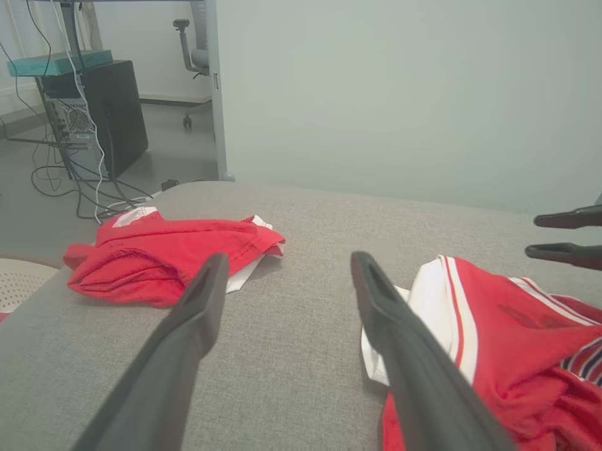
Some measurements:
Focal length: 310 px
> I'm wondering how far the red jersey near (520, 339) is from the point at (323, 290). [mm] A rough figure will do. Write numbers in words.
One hundred sixty-six millimetres.
> I'm wondering how far the point at (333, 368) is from the point at (174, 113). [mm] A rough figure will do. Write numbers in words.
Two thousand nine hundred nineteen millimetres.
> I'm wondering how far the point at (27, 181) is from the point at (193, 139). [mm] A rough figure will do. Write numbers in words.
Nine hundred sixty millimetres.
> I'm wondering how far the point at (363, 389) is from the point at (498, 270). [mm] A rough figure will do. Write numbers in words.
Two hundred twenty-seven millimetres.
> What's the distance to the red jersey near (520, 339) from the camera position (mm)? A rough figure will do. Write numbers in words.
Two hundred sixteen millimetres.
> the point at (193, 139) vs the point at (363, 389), which is further away
The point at (193, 139).
